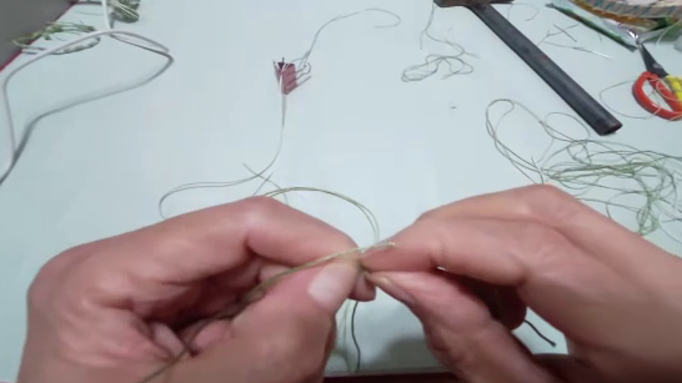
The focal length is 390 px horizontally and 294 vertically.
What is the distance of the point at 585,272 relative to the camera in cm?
7.7

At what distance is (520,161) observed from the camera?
0.31 m

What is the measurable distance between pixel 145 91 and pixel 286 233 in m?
0.32

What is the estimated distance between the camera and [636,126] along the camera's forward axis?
1.124 feet

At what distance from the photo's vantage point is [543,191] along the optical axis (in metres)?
0.09

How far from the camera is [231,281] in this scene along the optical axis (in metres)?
0.11

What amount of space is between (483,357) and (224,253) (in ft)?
0.22

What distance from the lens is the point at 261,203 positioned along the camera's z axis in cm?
10.4

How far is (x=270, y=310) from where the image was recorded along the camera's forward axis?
0.09 m

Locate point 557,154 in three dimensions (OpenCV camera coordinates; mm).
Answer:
(188, -42, 320)

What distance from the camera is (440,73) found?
37.3 cm

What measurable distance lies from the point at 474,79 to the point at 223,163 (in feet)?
0.86

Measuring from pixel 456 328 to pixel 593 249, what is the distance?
0.128 feet

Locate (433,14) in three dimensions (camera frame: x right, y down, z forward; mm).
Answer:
(113, -291, 436)

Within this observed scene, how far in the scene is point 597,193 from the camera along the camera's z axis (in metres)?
0.30

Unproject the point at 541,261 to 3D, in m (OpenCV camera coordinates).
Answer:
(0.040, 0.018, 0.079)
